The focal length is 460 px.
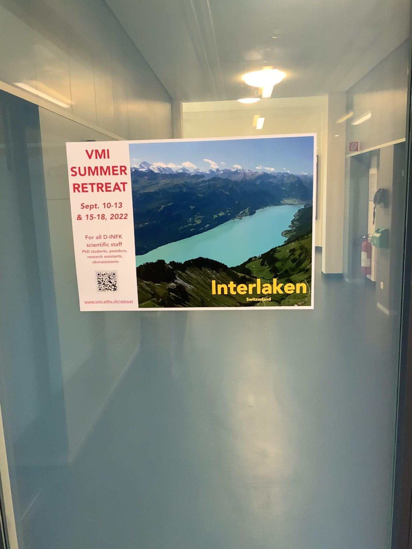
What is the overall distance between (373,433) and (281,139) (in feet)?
9.13

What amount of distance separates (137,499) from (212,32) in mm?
4107

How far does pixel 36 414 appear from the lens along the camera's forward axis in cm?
273

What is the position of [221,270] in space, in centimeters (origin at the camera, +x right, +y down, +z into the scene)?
(3, 0, 81)

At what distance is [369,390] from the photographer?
3.59 metres

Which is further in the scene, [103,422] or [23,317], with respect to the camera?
[103,422]

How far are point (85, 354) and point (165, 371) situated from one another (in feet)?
4.05

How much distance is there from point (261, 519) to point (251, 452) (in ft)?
1.92

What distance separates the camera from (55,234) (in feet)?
8.36

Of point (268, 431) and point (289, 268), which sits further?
point (268, 431)

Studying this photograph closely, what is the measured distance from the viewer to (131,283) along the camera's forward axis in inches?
32.2

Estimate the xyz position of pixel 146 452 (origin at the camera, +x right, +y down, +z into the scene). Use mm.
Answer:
(-373, 1159, 2879)

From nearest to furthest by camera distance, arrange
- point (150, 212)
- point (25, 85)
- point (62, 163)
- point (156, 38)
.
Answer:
point (150, 212), point (25, 85), point (62, 163), point (156, 38)

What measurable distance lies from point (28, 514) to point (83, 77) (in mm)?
2708

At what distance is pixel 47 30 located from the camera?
2.56 meters

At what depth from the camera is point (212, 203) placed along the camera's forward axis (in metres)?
0.78

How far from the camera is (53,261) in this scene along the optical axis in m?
2.57

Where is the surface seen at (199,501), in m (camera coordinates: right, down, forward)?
(-0.03, 1.23, 2.41)

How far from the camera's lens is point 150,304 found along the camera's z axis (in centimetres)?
82

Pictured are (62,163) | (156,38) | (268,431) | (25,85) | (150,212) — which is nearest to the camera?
(150,212)

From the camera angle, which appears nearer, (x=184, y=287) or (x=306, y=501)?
(x=184, y=287)

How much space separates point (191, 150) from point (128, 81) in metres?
4.21

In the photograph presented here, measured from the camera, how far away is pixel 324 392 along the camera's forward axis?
3596 mm
